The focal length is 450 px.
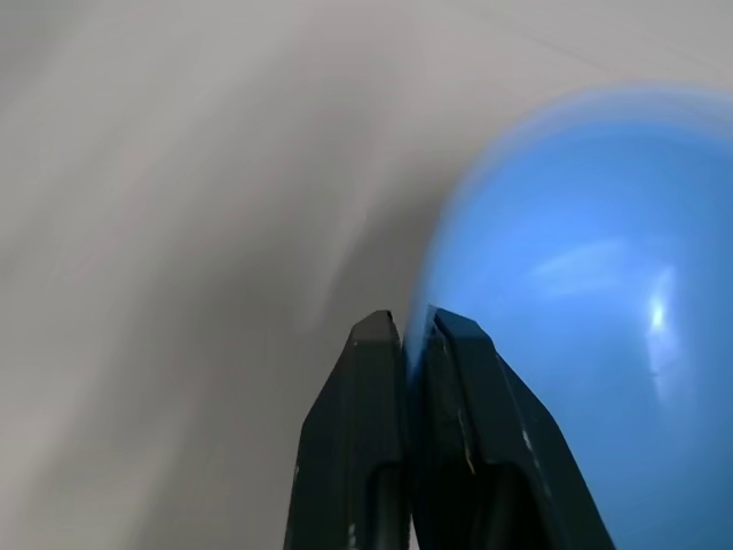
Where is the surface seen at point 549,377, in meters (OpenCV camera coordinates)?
(0.055, 0.030, 0.130)

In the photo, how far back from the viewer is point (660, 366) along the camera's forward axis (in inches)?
5.18

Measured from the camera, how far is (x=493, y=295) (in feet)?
0.415

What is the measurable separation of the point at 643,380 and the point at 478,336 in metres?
0.087

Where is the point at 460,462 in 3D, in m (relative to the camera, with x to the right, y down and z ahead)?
(0.014, 0.026, 0.062)

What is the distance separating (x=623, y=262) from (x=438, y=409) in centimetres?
9.3

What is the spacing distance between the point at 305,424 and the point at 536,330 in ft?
0.282

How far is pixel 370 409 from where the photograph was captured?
0.064 meters

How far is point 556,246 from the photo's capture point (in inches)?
4.98

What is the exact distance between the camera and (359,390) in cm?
6.7

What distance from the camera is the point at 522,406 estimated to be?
66 mm

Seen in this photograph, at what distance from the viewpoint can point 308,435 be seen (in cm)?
6.5

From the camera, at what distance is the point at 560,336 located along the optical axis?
0.130 m

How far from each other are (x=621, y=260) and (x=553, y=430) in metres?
0.085

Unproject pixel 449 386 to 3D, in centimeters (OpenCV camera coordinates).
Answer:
(1.3, 1.7, 6.8)

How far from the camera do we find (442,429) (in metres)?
0.064
